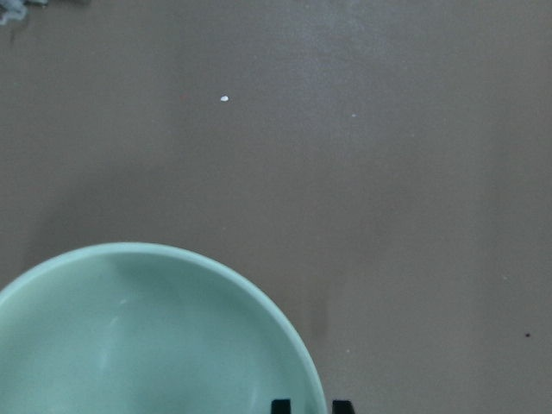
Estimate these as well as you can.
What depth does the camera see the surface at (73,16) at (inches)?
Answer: 7.5 inches
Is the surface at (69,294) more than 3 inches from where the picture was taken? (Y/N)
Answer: Y
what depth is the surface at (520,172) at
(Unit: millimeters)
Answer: 190 millimeters
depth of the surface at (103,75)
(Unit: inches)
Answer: 7.5 inches
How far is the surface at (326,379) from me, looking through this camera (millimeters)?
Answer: 191 millimeters
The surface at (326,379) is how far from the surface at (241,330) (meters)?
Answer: 0.047 meters
